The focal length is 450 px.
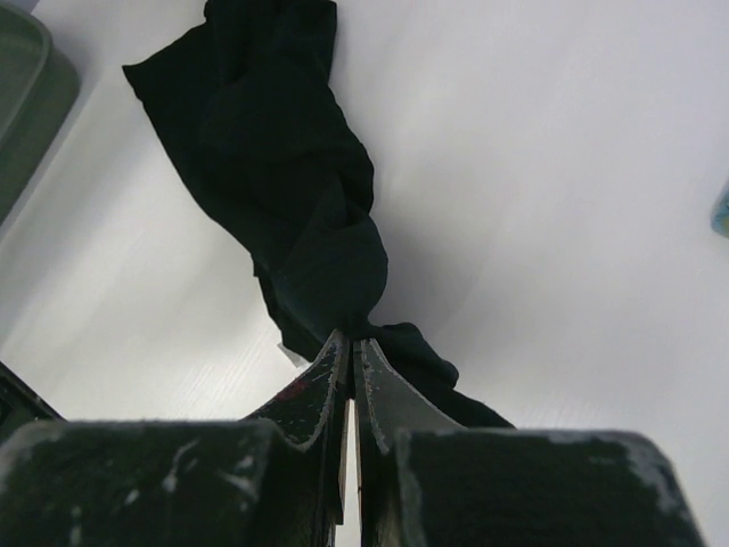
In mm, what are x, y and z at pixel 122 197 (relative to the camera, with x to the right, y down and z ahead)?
(-276, -91, 506)

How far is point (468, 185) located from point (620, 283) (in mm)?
152

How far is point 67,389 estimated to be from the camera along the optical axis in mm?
466

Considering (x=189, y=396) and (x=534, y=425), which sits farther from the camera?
(x=189, y=396)

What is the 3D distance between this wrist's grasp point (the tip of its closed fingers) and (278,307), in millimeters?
280

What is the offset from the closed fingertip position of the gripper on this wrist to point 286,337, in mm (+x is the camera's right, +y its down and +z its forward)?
(-67, 35, 257)

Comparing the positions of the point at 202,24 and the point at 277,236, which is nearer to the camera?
the point at 277,236

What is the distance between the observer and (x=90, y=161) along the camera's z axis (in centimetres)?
53.0

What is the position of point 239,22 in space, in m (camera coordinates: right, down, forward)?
(-0.132, -0.270, 0.467)

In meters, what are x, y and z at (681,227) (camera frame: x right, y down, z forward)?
(0.258, -0.041, 0.359)

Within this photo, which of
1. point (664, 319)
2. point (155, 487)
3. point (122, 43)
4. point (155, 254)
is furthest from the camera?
point (122, 43)

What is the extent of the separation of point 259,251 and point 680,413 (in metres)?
0.362

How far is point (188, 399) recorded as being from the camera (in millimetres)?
431

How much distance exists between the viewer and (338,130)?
1.359ft

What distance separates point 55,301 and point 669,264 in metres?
0.610

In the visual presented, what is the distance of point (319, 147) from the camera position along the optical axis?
40.8cm

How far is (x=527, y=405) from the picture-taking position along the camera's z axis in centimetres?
35.9

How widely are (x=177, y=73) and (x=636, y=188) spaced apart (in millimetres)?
504

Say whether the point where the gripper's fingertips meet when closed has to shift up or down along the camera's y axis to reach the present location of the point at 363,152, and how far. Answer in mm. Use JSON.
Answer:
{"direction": "up", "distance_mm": 138}

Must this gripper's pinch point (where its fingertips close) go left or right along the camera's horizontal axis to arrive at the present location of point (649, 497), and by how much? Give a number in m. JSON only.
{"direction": "right", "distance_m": 0.024}

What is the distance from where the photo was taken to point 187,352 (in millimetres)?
443

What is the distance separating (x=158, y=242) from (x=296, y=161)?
185 mm

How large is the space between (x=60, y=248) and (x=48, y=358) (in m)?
0.125

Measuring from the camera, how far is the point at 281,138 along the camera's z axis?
0.415 meters

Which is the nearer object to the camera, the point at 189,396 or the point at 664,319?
the point at 664,319

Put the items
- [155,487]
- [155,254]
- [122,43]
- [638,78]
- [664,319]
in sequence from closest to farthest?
[155,487] → [664,319] → [638,78] → [155,254] → [122,43]

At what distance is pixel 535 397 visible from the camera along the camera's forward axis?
14.11 inches
